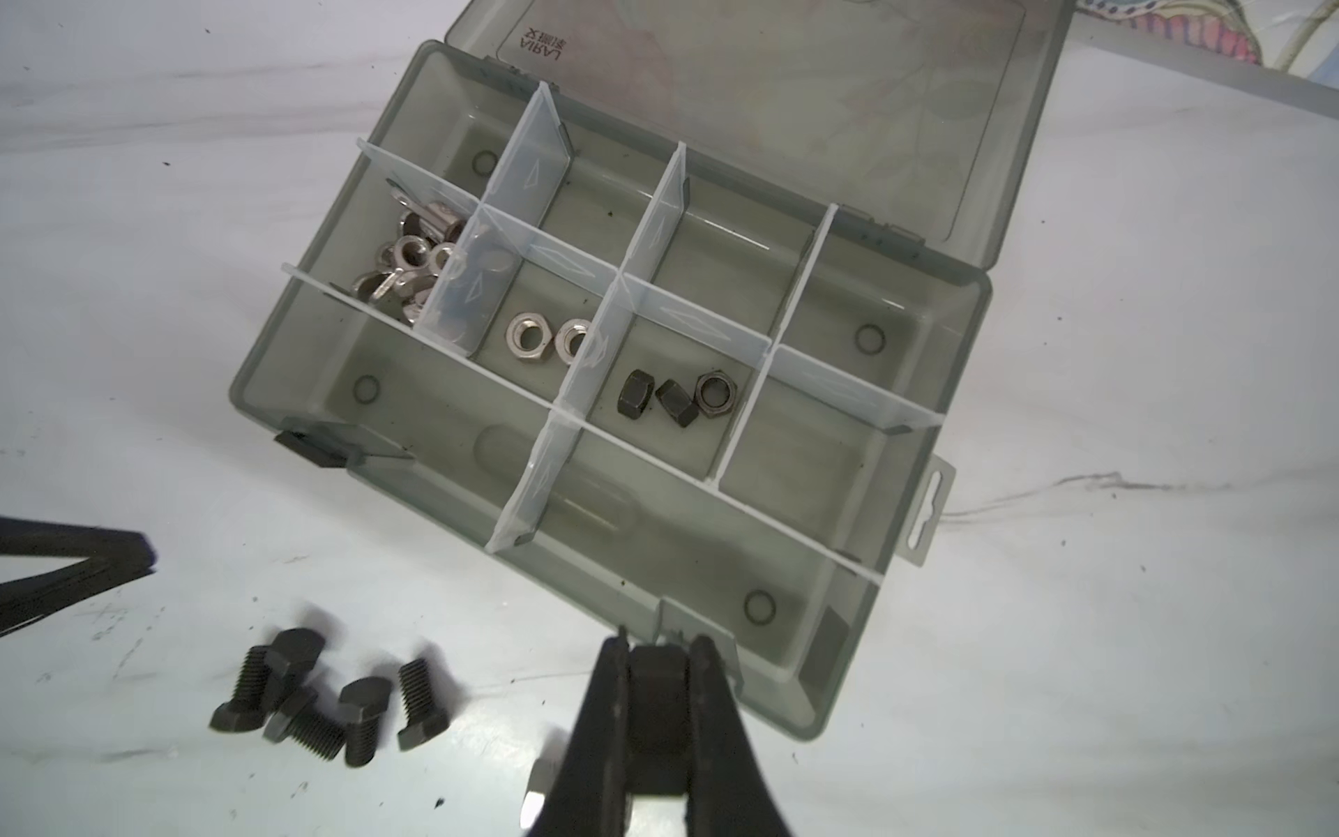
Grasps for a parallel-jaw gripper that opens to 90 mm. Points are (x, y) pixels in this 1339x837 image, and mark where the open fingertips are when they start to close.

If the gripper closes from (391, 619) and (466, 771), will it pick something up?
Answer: Yes

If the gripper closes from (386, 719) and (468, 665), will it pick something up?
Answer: No

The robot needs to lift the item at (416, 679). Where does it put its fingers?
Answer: [[385, 621], [474, 770]]

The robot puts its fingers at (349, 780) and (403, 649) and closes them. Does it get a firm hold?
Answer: No

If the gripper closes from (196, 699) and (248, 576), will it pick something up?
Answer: No

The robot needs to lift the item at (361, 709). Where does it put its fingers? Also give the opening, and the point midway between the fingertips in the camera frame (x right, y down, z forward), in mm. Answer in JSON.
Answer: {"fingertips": [[296, 757], [341, 624]], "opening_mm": 63, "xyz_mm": [-171, 142, 241]}

